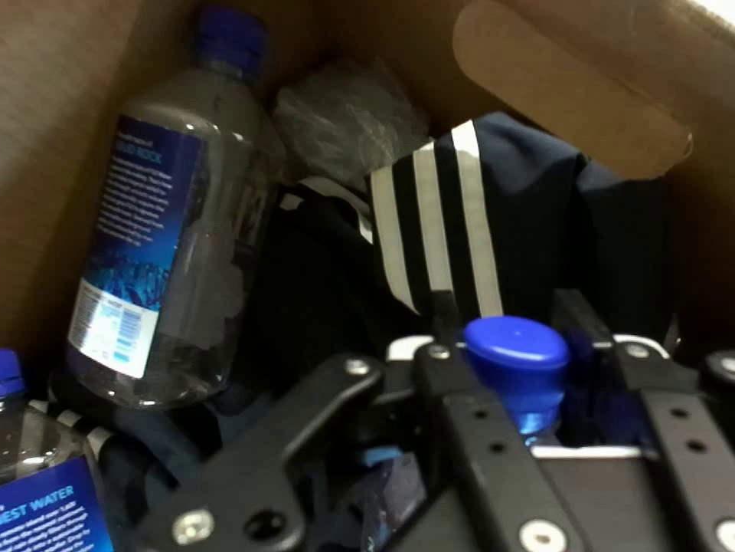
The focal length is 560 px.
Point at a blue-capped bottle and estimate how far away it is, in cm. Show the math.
Location: (517, 364)
Opposite edges: (490, 317), (560, 410)
Size in the image = sqrt((560 - 490)**2 + (410 - 317)**2) = 116 px
Real size ~ 3.1 cm
Distance from the camera = focal length * real size / size in the image = 560 * 3.1 / 116 = 15.0 cm
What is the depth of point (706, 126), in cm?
19.6
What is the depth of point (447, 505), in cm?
8.6
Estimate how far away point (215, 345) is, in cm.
26.2
